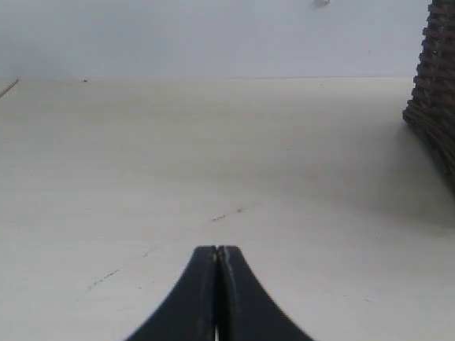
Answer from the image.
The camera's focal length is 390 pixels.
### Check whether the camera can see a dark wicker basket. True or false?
True.

